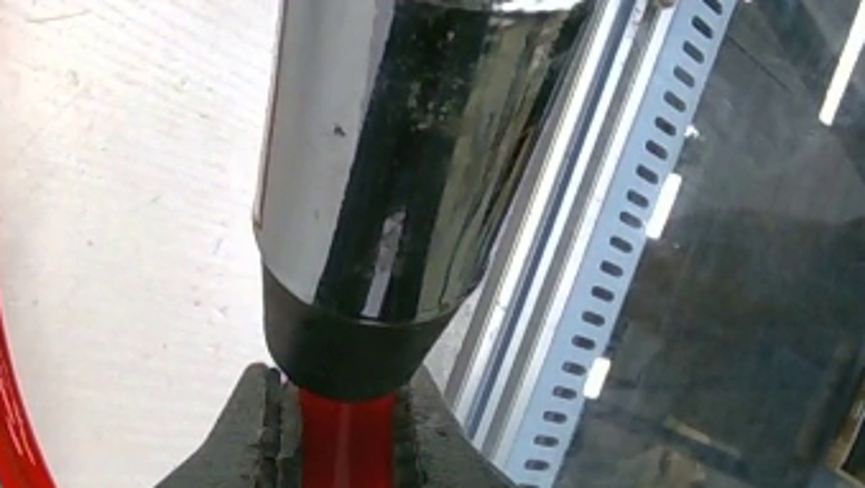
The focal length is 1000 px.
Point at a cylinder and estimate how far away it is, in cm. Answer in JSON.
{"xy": [432, 24], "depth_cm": 7.0}
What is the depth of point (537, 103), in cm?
8.1
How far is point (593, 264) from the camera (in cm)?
41.0
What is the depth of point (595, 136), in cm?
39.1
